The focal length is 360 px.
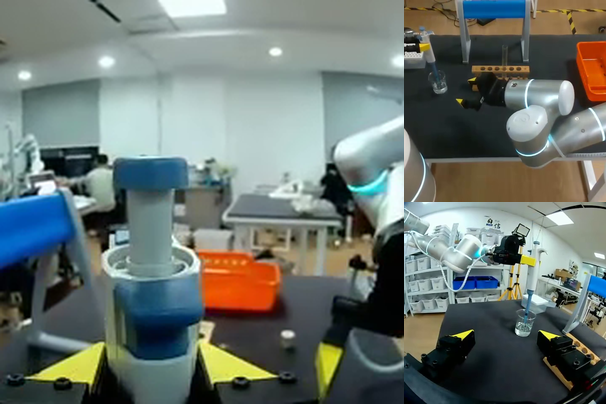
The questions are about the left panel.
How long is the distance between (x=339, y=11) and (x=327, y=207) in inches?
91.76

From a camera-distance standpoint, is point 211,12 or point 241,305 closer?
point 241,305

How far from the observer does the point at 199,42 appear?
162.10 inches

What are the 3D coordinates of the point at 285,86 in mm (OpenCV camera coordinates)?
(1337, -1788, 5302)

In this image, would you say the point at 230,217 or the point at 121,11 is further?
the point at 121,11

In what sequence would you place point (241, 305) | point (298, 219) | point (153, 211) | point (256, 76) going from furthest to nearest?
point (256, 76), point (298, 219), point (241, 305), point (153, 211)

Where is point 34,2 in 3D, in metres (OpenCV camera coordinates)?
(-1.468, -1.875, 2.662)

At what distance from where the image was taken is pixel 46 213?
1.425 ft

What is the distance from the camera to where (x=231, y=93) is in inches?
212.01

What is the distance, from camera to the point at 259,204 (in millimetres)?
2512

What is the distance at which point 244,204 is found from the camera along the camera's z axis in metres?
2.51

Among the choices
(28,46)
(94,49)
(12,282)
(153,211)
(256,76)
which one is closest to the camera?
(153,211)

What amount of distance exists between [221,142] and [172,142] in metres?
0.76

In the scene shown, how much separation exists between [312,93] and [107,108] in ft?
10.94

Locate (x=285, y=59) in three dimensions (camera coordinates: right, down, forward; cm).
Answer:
(125.5, -204.5, 481.7)

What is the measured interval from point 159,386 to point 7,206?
0.35 metres

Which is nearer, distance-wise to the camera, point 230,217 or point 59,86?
point 230,217

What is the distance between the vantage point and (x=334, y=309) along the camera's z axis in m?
0.30

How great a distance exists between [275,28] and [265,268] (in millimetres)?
3680

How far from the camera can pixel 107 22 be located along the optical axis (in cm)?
347.8

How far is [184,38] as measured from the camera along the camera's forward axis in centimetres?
391.1

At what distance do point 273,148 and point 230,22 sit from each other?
2.21 metres

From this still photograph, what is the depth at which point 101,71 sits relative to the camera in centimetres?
521.7
